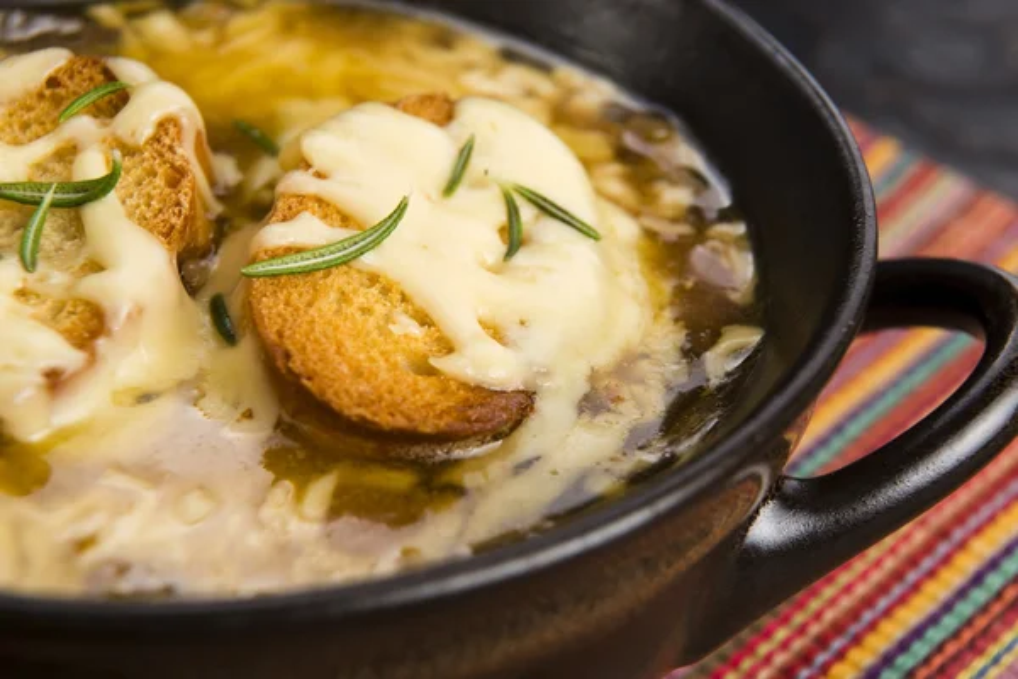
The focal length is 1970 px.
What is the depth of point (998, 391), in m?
0.264
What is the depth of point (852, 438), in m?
0.353
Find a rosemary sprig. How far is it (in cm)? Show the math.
Position in the image: (331, 250)
Endpoints: (248, 277), (406, 213)
Span in pixels = sqrt((406 - 248)^2 + (277 - 213)^2) = 170 px
True span: about 2.4 cm
Depth = focal length * true span / span in pixels = 1970 * 2.4 / 170 = 27.8 cm
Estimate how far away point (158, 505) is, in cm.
26.1
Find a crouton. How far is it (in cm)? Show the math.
Position in the image: (365, 343)
Endpoints: (274, 207), (453, 445)
Span in pixels = sqrt((453 - 274)^2 + (445 - 207)^2) = 298 px
True span: about 4.2 cm
Depth = focal length * true span / span in pixels = 1970 * 4.2 / 298 = 27.8 cm
